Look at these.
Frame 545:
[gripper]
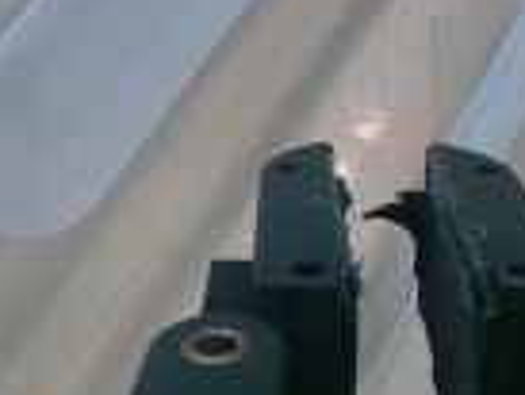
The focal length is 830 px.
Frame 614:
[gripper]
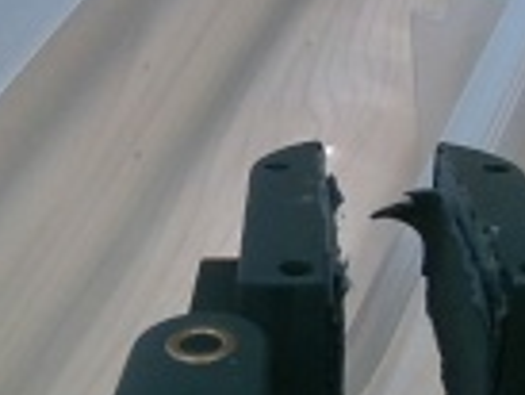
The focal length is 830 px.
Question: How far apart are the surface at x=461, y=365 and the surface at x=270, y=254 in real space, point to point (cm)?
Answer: 2.5 centimeters

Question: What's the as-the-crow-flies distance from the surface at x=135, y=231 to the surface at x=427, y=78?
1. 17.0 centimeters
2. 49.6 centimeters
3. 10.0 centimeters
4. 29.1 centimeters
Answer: 3

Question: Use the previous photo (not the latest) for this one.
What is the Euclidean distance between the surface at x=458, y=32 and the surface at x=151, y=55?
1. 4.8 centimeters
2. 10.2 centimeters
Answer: 2

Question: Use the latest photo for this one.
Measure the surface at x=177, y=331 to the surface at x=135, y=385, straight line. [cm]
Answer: 0.9 centimeters

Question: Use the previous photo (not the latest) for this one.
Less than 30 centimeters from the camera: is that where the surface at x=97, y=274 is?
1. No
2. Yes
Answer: 2

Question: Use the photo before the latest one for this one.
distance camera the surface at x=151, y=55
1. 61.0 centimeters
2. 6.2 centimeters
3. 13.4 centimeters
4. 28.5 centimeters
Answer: 4

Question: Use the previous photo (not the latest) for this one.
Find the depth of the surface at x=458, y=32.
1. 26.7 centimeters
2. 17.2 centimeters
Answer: 1

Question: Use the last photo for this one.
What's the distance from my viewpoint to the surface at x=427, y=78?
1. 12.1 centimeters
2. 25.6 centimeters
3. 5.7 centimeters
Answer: 2

